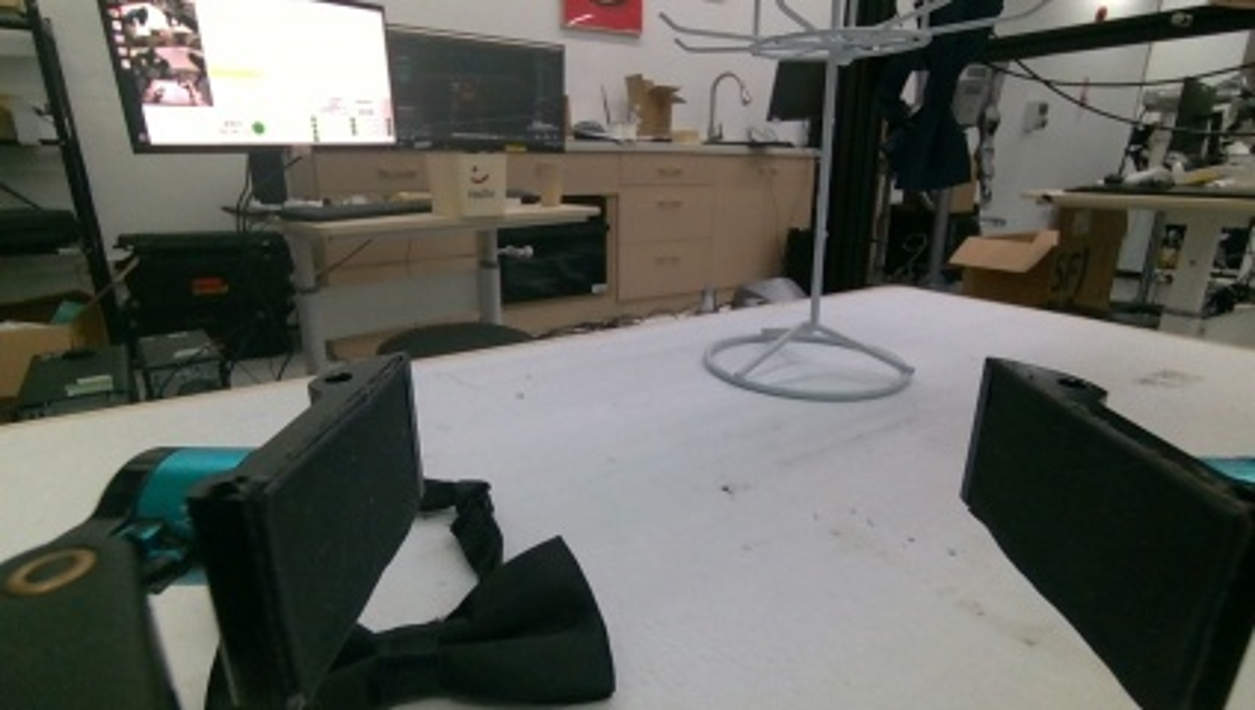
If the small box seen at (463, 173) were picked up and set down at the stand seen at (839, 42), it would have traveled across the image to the right.
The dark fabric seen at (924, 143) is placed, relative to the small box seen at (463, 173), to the right in this shot.
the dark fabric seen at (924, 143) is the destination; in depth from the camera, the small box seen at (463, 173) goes closer
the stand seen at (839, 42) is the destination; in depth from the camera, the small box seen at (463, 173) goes closer
